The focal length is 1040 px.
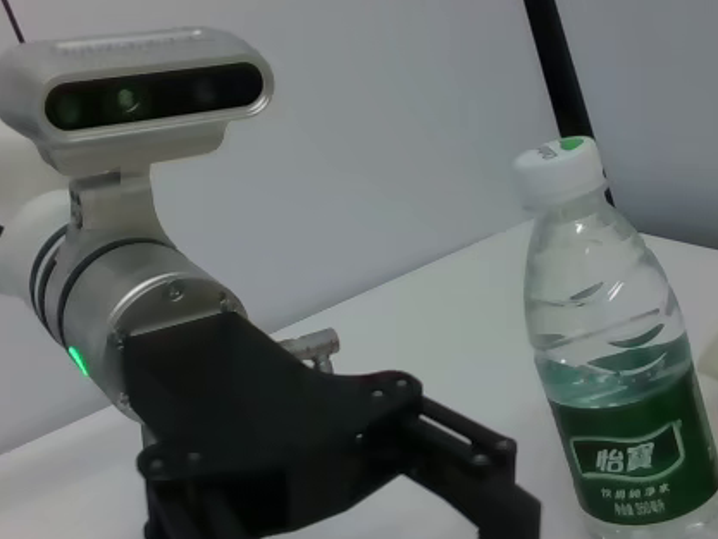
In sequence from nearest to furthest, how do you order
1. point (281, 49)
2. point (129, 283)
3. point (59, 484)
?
point (129, 283)
point (59, 484)
point (281, 49)

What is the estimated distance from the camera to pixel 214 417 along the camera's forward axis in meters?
0.312

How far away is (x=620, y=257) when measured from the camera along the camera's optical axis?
1.295ft

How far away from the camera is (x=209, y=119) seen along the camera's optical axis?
340 millimetres

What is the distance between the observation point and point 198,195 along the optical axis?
0.827m

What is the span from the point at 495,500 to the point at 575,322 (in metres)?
0.111

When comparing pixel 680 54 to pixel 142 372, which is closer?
pixel 142 372

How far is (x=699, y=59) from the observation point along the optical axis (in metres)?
0.715

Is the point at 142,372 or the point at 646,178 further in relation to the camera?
the point at 646,178

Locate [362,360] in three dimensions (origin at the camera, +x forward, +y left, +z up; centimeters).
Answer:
(74.2, -0.2, -6.5)

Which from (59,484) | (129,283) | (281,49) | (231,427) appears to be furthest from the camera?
(281,49)

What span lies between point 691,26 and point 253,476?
0.533 meters

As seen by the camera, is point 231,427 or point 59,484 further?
point 59,484

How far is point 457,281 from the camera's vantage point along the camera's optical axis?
2.746 ft

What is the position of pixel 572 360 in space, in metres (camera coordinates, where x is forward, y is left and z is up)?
(0.399, -0.081, -0.035)

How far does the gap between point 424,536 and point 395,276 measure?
1.349ft

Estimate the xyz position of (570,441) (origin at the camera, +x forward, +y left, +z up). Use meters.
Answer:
(0.419, -0.085, -0.069)

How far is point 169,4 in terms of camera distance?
0.786m

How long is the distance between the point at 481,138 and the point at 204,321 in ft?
1.879

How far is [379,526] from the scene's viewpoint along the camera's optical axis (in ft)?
1.739

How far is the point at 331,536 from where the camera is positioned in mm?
534

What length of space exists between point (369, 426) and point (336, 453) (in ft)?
0.044
